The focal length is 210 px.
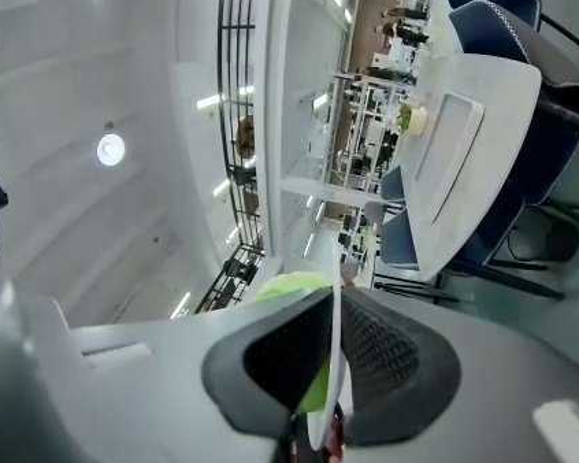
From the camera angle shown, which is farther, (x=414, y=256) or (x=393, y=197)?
(x=393, y=197)

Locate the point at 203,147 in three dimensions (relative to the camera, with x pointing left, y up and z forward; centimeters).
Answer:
(234.2, 210.1, 514.9)

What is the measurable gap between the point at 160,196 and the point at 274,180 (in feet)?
10.43

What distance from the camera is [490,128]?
0.29m

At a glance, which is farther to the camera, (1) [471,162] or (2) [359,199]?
(2) [359,199]

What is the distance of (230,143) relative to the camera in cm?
429.2

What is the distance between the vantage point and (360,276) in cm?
174.5

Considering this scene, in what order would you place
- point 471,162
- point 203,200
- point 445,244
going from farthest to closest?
point 203,200, point 445,244, point 471,162

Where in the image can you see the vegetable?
[290, 289]

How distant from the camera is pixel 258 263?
21.125 feet

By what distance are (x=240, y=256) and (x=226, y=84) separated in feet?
15.79

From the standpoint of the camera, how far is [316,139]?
3391 millimetres

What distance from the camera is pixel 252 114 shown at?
3.73 metres

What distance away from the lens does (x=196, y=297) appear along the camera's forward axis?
7534 mm

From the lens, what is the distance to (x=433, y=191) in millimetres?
578

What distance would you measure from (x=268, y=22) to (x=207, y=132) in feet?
11.16

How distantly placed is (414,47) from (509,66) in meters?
5.98

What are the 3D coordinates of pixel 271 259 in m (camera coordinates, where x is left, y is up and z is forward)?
(0.508, -0.795, 6.062)
